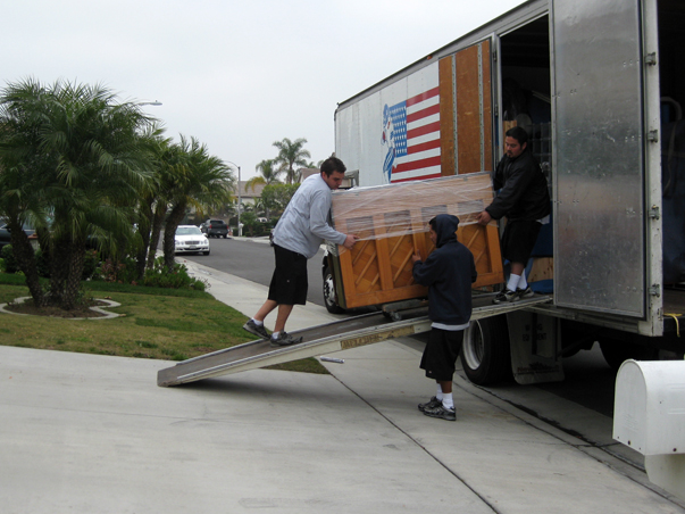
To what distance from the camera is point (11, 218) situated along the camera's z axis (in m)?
9.09

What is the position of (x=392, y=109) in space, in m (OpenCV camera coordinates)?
(0.68, -2.00, 9.33)

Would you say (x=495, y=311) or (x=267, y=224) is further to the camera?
(x=267, y=224)

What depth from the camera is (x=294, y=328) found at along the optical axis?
34.0 ft

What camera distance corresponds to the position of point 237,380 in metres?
6.66

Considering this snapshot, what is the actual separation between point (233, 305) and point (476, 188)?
7451mm

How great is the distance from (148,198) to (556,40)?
405 inches

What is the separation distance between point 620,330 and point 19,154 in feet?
25.4

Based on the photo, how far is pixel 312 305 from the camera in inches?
542

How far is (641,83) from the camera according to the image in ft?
15.6

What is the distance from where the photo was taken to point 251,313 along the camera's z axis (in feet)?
38.9

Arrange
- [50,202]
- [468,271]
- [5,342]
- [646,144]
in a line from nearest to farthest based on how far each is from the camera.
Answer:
[646,144]
[468,271]
[5,342]
[50,202]

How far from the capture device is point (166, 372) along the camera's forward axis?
244 inches

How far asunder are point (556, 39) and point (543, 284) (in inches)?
95.7

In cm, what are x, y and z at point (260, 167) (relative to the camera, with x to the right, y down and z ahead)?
(-869, -947, 7293)

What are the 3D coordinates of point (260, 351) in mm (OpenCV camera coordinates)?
(-720, 835, 6054)

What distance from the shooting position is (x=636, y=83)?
15.7 feet

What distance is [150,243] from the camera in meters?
15.2

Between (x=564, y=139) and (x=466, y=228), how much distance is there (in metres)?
1.19

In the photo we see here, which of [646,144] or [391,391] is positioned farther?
[391,391]

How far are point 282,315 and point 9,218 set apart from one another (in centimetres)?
505

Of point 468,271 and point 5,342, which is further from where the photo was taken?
point 5,342

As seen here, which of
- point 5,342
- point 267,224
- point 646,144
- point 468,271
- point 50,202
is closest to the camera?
point 646,144
